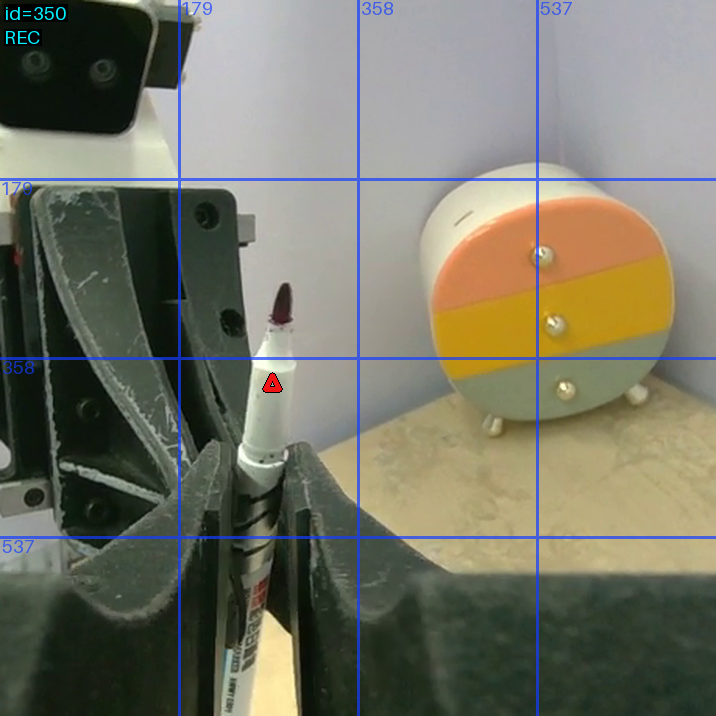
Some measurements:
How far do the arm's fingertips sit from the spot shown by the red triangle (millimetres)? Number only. 32
